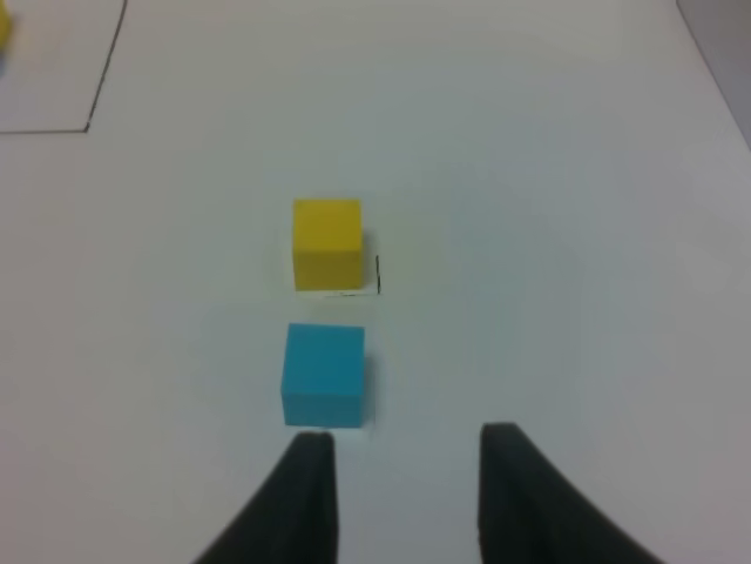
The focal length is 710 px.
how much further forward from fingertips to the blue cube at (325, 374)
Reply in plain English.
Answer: Roughly 22.0 centimeters ahead of the tips.
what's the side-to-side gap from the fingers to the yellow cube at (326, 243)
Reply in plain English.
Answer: It comes to 2.3 centimeters to the left.
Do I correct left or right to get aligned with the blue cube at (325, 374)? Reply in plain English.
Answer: Confirmed: left.
